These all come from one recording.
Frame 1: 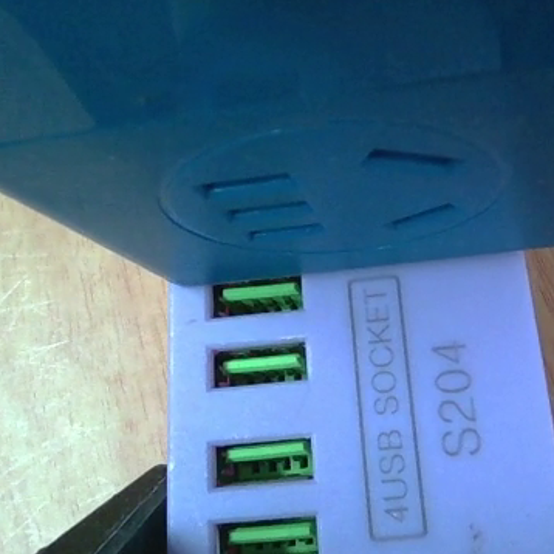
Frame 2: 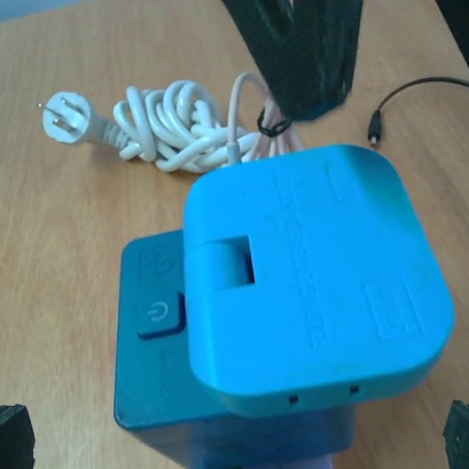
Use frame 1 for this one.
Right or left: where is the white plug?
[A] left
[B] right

[B] right

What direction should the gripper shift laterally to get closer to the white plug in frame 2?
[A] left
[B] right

[A] left

